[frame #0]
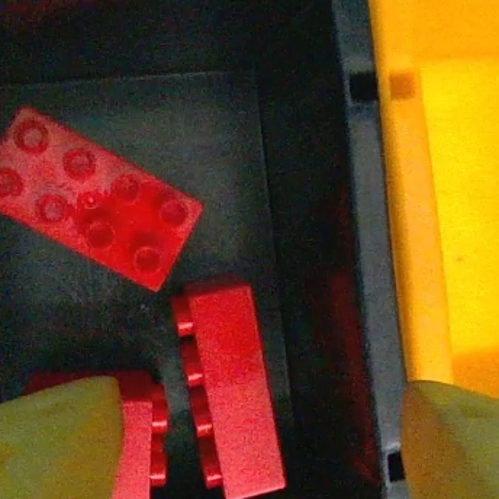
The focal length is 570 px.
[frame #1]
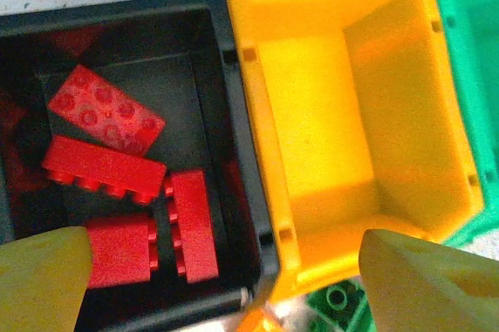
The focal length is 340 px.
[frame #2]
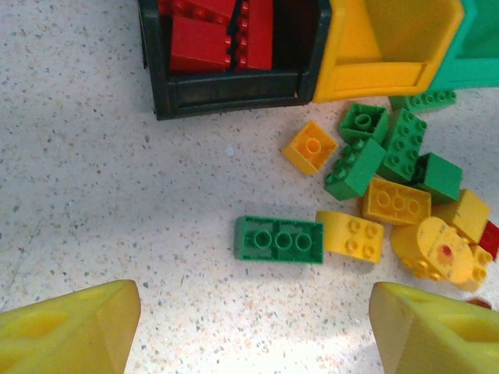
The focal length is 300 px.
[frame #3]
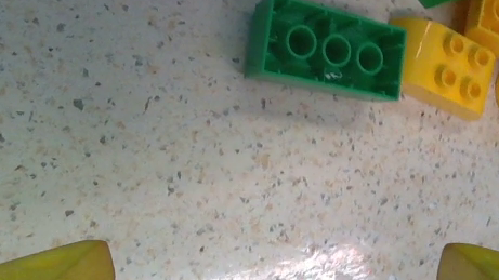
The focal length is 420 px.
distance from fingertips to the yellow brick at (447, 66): 14 cm.
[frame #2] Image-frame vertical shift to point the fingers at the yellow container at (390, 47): Up.
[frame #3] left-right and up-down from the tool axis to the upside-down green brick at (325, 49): Right: 2 cm and up: 2 cm.
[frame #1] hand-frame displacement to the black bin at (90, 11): Left: 6 cm, up: 5 cm and forward: 9 cm.
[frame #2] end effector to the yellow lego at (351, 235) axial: 13 cm.
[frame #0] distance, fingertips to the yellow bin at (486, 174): 16 cm.
